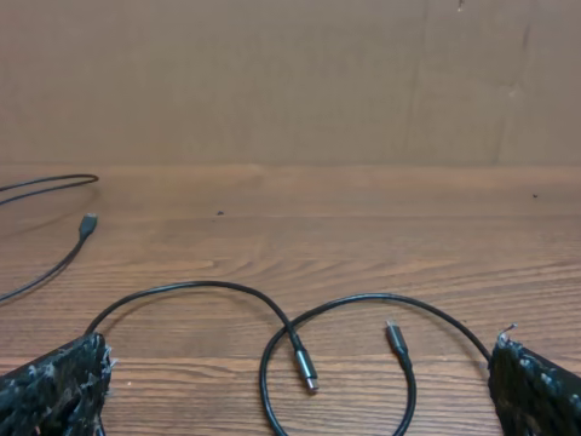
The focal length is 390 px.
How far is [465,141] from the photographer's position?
0.597m

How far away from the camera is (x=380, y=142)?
0.602 metres

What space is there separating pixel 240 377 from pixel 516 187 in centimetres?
46.4

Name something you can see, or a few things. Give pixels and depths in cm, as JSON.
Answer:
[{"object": "cardboard wall", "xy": [305, 73], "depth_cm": 55.9}]

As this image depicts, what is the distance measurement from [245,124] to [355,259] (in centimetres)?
30.0

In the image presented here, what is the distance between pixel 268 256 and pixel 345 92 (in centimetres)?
29.2

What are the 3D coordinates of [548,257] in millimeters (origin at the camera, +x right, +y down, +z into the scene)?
(272, 41, 399)

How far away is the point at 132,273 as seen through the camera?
39.2 cm

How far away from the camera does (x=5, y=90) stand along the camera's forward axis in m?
0.585

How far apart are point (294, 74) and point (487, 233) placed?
334 mm

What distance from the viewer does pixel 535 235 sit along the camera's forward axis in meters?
0.433

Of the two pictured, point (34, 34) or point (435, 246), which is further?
point (34, 34)

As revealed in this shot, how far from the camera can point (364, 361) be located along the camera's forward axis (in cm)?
29.4

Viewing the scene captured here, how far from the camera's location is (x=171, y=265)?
0.400 metres

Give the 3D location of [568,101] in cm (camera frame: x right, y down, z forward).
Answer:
(41.3, -17.4, 56.3)

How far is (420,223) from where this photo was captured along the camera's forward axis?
1.511ft

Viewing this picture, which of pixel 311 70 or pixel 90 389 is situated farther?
pixel 311 70

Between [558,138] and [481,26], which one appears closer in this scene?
[481,26]
